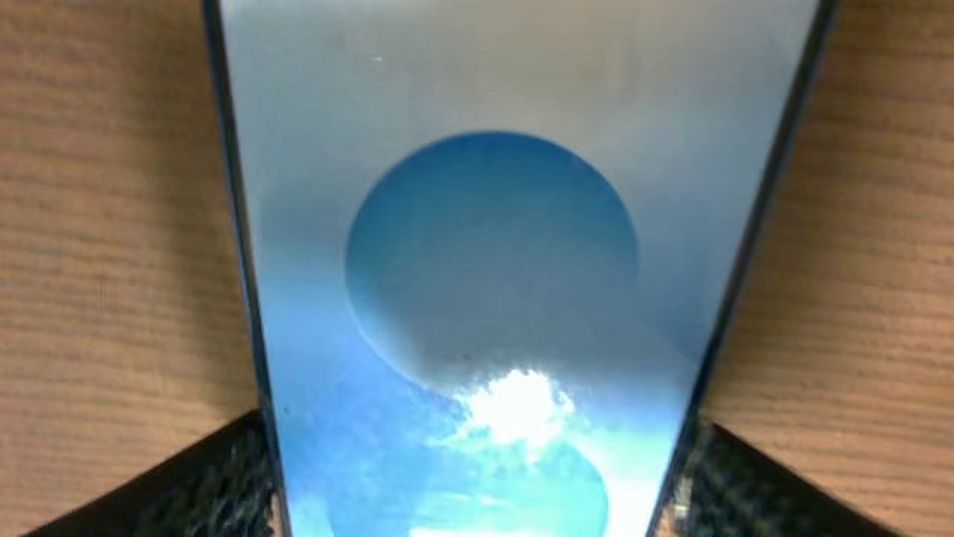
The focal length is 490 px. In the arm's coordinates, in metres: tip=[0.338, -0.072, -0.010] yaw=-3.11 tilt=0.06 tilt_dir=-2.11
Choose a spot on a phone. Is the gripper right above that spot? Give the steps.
Phone: pixel (492, 255)
Where the gripper would land: (476, 440)
Offset right in the picture: about 0.002 m
Offset up in the picture: about 0.042 m
Picture right, in the arm's axes = (cos(yaw), sin(yaw)) = (cos(-3.11), sin(-3.11)) = (-1.000, -0.032)
Picture up, in the arm's axes = (-sin(yaw), cos(yaw)) = (0.032, -1.000)
Move = offset right * picture right + offset up * picture up = 0.002 * (-1.000, -0.032) + 0.042 * (0.032, -1.000) = (-0.001, -0.042) m
New position = tip + move = (0.338, -0.072) + (-0.001, -0.042) = (0.337, -0.114) m
Length of the move = sqrt((-0.001)^2 + (-0.042)^2) = 0.042 m
Lined up (within 0.02 m)? 0.042 >= 0.02, so no
